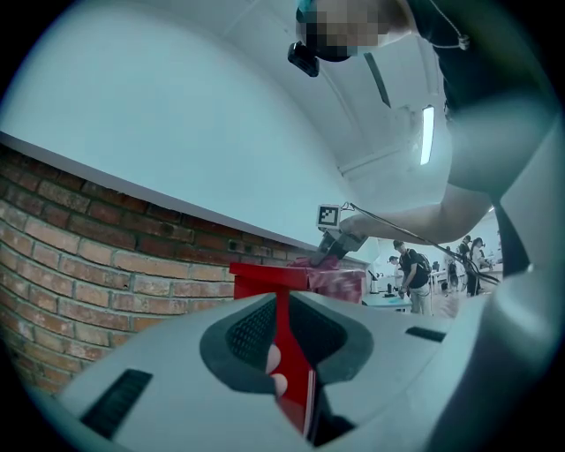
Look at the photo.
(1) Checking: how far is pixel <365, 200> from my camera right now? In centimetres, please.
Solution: approx. 296.6 cm
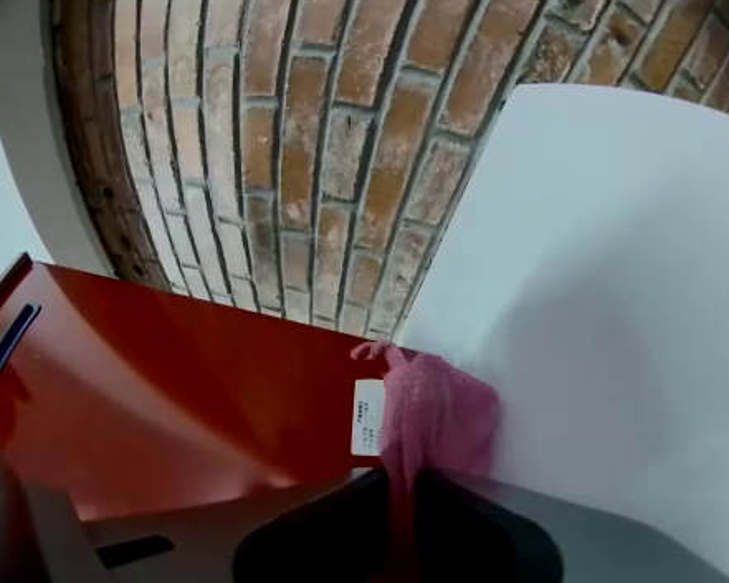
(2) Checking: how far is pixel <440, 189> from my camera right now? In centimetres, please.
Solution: approx. 31.7 cm
